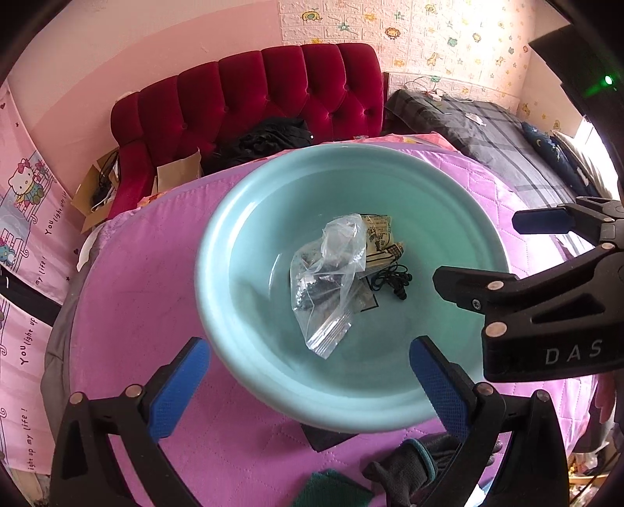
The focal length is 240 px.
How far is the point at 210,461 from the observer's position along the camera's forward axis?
0.17m

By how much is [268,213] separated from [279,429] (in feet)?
0.72

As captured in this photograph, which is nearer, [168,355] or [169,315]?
[168,355]

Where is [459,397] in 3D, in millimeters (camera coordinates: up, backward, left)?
(-44, -62, -52)

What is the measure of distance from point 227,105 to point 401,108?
882 mm

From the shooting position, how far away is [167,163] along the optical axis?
83.6 centimetres

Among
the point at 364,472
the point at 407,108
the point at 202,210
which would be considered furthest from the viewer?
the point at 407,108

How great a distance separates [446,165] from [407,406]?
1.336ft

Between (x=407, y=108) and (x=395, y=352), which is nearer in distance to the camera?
(x=395, y=352)

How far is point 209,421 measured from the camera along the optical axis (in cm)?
19.4

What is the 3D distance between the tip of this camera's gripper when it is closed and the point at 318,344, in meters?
0.06

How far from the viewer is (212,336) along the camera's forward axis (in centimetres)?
14.4

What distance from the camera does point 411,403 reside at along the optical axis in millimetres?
121

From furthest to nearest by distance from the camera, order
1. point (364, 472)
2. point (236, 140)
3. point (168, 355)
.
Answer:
point (236, 140) → point (168, 355) → point (364, 472)

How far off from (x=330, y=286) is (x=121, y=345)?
10.73 inches

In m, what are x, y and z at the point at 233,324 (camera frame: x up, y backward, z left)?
(-0.039, -0.161, 0.053)

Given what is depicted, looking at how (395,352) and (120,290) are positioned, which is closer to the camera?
(395,352)

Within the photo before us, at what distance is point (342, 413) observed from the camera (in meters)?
0.12

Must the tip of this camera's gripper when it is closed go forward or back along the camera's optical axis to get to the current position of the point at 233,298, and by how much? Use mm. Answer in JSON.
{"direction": "forward", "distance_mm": 57}

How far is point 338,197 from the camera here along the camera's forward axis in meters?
0.27

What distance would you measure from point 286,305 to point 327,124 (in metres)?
0.98

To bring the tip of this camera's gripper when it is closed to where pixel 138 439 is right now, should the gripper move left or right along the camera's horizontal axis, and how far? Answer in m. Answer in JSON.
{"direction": "left", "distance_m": 0.048}

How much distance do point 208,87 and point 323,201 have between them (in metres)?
0.88

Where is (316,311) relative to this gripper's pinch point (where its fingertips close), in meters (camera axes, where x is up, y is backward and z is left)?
(0.000, -0.070, -0.008)

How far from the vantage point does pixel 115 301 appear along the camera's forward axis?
25.6 cm

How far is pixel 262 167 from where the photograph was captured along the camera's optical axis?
22.7 centimetres

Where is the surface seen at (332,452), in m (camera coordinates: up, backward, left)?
(-0.174, -0.179, -0.023)
